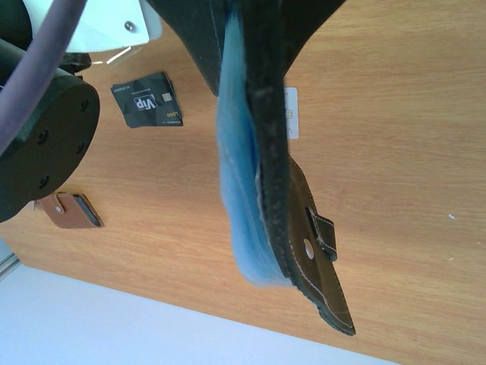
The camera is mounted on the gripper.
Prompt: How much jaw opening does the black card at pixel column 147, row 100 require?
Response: 57 mm

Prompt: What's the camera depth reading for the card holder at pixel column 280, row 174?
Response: 64 mm

